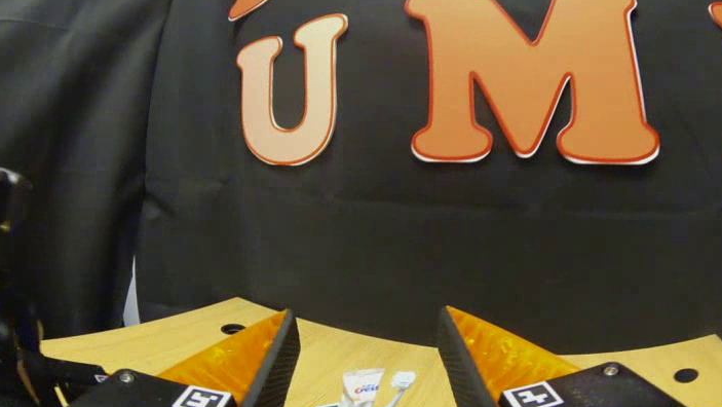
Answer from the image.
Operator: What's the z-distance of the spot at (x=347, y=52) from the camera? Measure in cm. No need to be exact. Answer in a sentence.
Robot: The spot at (x=347, y=52) is at a depth of 49 cm.
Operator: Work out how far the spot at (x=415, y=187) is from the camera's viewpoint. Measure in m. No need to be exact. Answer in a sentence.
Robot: From where the picture was taken, the spot at (x=415, y=187) is about 0.48 m away.
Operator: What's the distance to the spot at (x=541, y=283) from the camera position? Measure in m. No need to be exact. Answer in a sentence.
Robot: The spot at (x=541, y=283) sits 0.41 m from the camera.
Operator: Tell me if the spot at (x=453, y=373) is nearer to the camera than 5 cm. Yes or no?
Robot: no
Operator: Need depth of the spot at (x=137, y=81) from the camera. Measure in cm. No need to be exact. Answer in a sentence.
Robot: The spot at (x=137, y=81) appears at a camera distance of 65 cm.
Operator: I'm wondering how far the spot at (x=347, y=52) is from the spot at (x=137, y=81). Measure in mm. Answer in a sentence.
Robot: The straight-line distance between the spot at (x=137, y=81) and the spot at (x=347, y=52) is 592 mm.
